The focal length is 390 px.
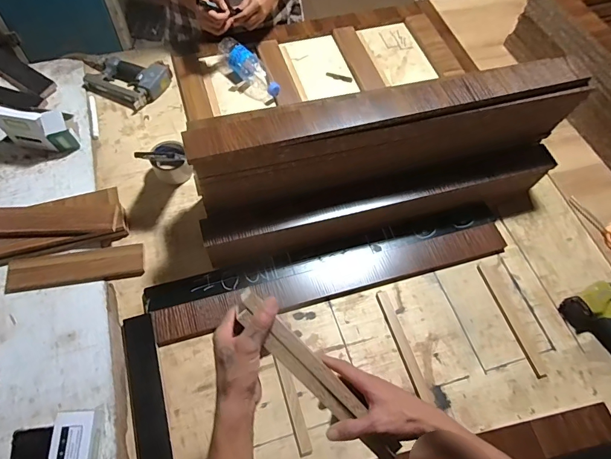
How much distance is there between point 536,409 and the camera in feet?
2.396

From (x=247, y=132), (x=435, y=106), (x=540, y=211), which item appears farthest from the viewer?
(x=540, y=211)

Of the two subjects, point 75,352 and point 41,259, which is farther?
point 41,259

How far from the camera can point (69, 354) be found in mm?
692

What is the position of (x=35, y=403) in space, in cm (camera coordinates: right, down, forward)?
(-48.2, 31.0, 64.3)

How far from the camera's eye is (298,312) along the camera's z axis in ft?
2.525

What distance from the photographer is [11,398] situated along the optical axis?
0.642 metres

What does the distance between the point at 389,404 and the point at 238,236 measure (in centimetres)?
39.9

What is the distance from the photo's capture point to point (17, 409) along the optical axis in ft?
2.079

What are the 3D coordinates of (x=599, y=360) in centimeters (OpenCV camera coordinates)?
(57.3, 25.9, 79.0)

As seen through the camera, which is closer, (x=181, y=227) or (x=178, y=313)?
(x=178, y=313)

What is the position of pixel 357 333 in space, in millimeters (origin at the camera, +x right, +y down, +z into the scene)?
(100, 207, 766)

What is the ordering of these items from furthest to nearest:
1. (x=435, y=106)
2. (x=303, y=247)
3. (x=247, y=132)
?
(x=303, y=247) > (x=435, y=106) > (x=247, y=132)

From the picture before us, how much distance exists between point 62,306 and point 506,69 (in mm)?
975

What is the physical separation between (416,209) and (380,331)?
0.929ft

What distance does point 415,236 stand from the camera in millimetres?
872

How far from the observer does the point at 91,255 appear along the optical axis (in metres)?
0.782

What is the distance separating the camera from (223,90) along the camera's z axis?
1055mm

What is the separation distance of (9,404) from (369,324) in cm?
67.8

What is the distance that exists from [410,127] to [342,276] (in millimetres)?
312

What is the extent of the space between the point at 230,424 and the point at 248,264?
0.419 metres

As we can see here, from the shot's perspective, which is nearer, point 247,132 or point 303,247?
point 247,132

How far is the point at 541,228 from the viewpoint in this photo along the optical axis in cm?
93.1
